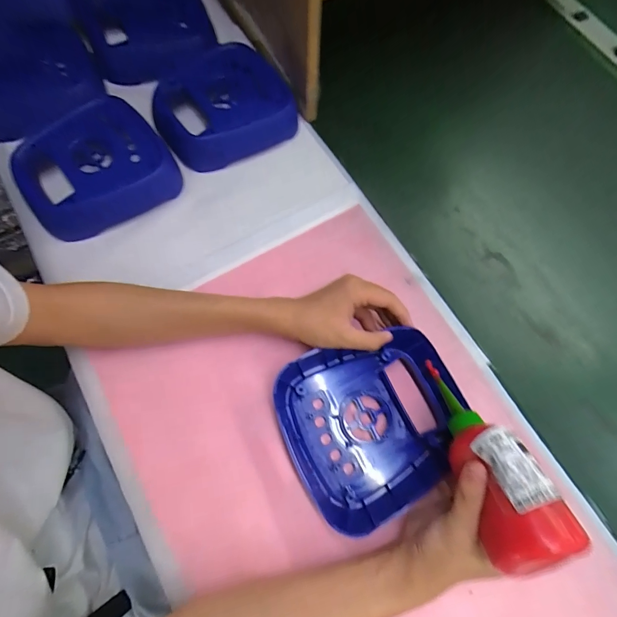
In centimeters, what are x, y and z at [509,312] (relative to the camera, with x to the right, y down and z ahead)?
(26.4, 0.5, 44.1)

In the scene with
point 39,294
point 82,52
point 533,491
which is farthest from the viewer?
point 82,52

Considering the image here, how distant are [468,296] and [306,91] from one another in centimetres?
37.8

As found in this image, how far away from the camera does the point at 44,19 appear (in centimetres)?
41.2

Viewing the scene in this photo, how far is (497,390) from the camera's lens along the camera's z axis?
0.381m

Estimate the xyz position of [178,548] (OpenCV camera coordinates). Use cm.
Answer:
(-12.8, 23.6, 33.1)

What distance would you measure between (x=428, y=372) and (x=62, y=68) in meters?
0.608

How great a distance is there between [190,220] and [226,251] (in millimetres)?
59

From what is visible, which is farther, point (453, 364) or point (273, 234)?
point (273, 234)

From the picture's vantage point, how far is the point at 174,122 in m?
0.423

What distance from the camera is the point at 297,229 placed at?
44.0 centimetres

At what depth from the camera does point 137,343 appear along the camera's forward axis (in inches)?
14.00

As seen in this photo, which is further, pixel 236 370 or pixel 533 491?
pixel 236 370

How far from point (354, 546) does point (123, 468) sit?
0.818ft

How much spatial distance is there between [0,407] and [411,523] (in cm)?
38.2

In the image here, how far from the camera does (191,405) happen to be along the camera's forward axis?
371 millimetres

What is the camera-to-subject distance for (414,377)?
362 millimetres

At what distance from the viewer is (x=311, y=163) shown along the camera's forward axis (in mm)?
433

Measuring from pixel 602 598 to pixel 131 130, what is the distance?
70.4 centimetres

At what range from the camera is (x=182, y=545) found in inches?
13.07

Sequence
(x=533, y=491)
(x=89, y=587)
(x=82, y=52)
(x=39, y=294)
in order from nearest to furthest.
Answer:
(x=533, y=491), (x=39, y=294), (x=89, y=587), (x=82, y=52)

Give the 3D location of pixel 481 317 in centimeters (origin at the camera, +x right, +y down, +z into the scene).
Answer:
(23.6, 1.2, 45.9)
